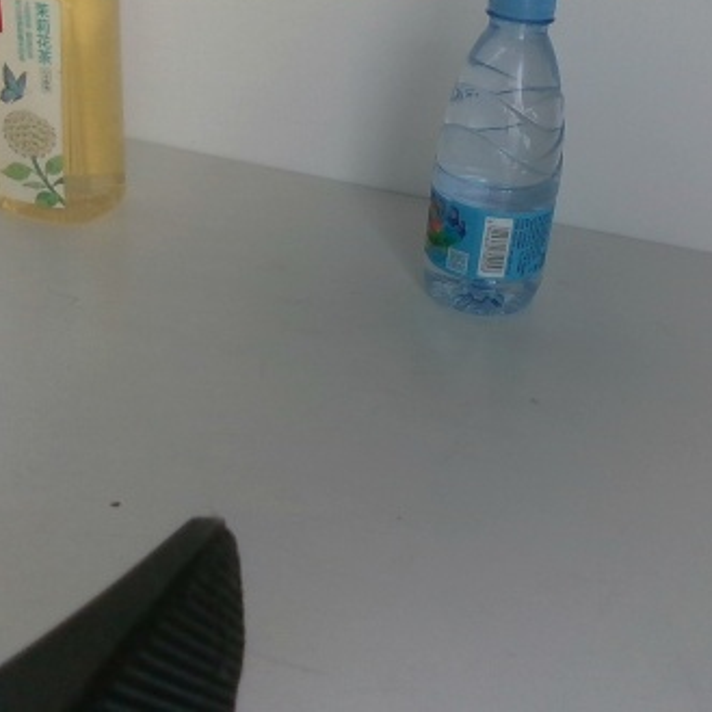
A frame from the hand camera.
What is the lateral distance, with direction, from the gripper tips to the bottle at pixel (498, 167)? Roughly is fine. It's 2 centimetres right.
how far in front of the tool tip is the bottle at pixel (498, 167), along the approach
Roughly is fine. 38 centimetres.
